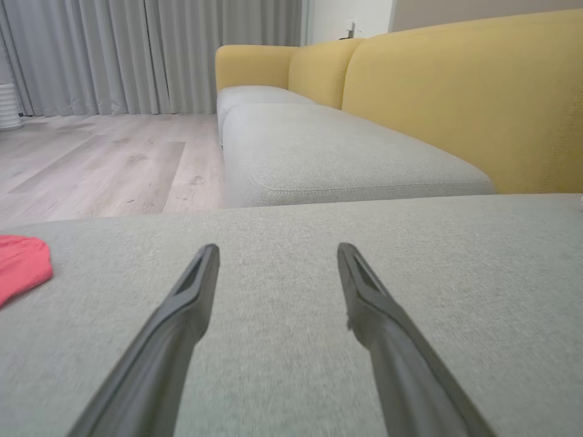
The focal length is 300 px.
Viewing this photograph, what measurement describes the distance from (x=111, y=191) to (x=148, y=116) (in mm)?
2085

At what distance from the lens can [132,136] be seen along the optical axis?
2263 millimetres

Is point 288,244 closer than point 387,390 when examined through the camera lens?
No

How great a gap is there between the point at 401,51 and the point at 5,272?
124.4 cm

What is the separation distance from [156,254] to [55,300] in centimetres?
8.3

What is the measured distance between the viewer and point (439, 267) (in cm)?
25.5

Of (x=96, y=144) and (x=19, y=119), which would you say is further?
(x=19, y=119)

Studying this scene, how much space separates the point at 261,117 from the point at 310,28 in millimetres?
2459

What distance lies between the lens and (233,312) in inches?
7.89

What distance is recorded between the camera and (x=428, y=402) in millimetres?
56

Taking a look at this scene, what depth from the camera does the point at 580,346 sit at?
186mm

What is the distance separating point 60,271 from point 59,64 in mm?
3751

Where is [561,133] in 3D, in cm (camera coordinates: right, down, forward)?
(53.4, -16.9, 59.4)

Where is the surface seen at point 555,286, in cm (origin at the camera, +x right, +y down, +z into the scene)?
(21.3, 5.5, 23.8)

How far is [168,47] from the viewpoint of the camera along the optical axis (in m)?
3.065

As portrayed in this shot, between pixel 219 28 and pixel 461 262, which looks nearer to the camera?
pixel 461 262

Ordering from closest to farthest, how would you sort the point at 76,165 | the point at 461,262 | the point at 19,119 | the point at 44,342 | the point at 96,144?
the point at 44,342 < the point at 461,262 < the point at 76,165 < the point at 96,144 < the point at 19,119

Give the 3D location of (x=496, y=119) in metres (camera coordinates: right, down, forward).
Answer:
(0.481, -0.233, 0.713)

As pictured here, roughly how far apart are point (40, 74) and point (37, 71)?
0.093ft

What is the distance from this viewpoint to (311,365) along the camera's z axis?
0.168 metres

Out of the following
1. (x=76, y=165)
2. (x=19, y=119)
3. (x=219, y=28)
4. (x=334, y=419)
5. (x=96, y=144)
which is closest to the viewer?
(x=334, y=419)

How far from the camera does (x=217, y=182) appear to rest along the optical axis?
1.460 m

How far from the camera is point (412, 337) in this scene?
67 millimetres
